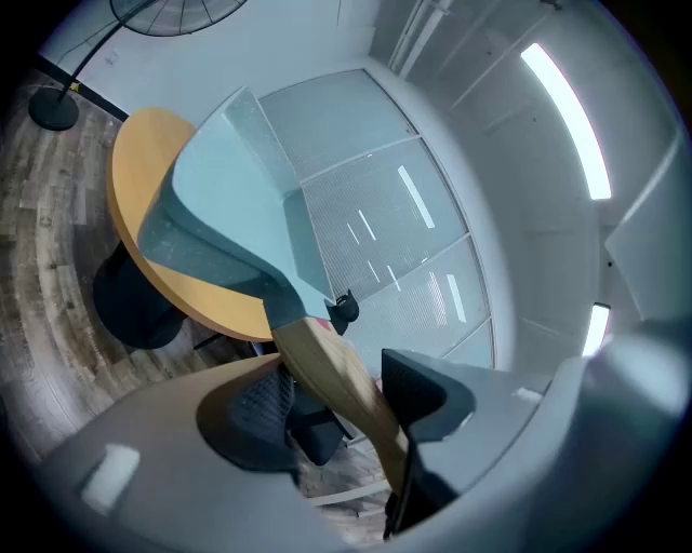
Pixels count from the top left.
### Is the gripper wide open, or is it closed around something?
The gripper is closed around something.

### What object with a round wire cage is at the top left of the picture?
A standing fan

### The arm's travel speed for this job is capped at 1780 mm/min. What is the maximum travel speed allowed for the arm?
The arm's travel speed is capped at 1780 mm/min.

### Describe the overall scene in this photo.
A gripper holds a pale blue dustpan by its wooden handle in an indoor room seen through a fisheye lens. Behind it are a round wooden table, a wood-look floor and a wall with large glass panels. A fan stands in one corner and bright strip lights hang from the ceiling.

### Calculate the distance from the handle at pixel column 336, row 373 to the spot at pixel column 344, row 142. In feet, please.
about 5.2 feet

